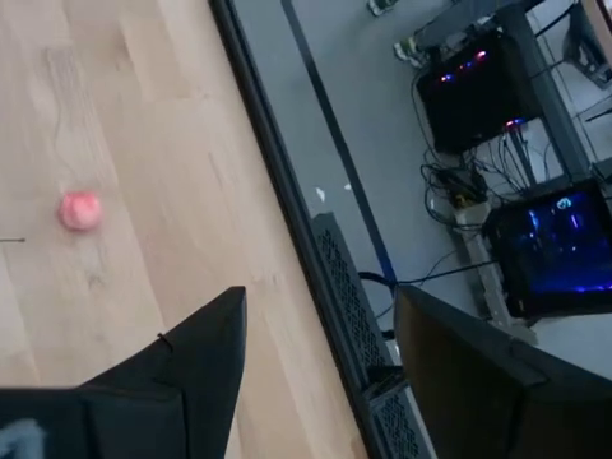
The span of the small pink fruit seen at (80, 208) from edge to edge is 30mm.
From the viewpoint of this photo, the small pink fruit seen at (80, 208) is 303mm away.
